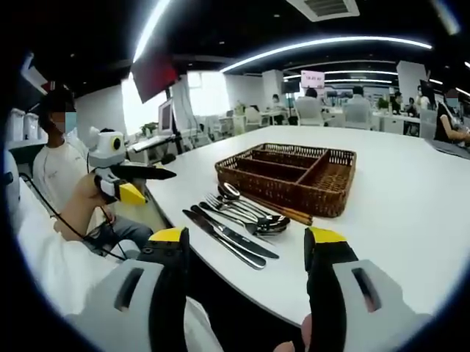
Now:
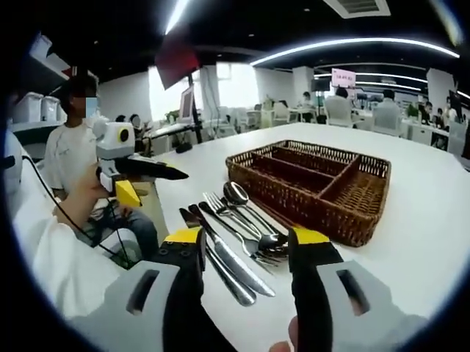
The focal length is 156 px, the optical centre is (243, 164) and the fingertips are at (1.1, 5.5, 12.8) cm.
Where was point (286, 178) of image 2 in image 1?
[267, 174]
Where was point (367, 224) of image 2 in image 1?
[337, 198]
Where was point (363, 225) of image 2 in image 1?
[334, 199]
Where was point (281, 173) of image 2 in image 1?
[263, 171]
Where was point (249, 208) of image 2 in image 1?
[242, 201]
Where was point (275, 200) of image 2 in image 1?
[262, 193]
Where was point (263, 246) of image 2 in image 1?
[261, 224]
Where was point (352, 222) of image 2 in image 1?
[325, 198]
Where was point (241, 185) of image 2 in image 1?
[232, 184]
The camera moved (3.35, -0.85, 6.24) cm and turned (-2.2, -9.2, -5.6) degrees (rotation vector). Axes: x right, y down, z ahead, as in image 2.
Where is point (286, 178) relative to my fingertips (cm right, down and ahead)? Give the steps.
Match in image 1: (267, 174)
Lens distortion: small
Without the rotation = (267, 174) rotated by (2.2, 9.2, 5.6) degrees = (293, 172)
Shift in x = 293 - 286 = 7 px, too small to triangulate
Depth by eye ≈ 33.9 cm
Right of the camera ≈ 9.8 cm
Down from the camera ≈ 3.1 cm
Offset = (right, down, depth) - fingertips = (9.8, 3.1, 33.9) - (1.1, 5.5, 12.8) = (8.7, -2.4, 21.1) cm
Would the fingertips close on that exact spot? no
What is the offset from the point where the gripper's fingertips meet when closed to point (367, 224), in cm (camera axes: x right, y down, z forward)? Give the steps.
Match in image 1: (337, 198)
Lens distortion: too large to triangulate
Depth by eye ≈ 13.3 cm
Right of the camera ≈ 15.1 cm
Down from the camera ≈ 7.3 cm
Offset = (right, down, depth) - fingertips = (15.1, 7.3, 13.3) - (1.1, 5.5, 12.8) = (14.0, 1.8, 0.5) cm
Would the fingertips close on that exact spot? no
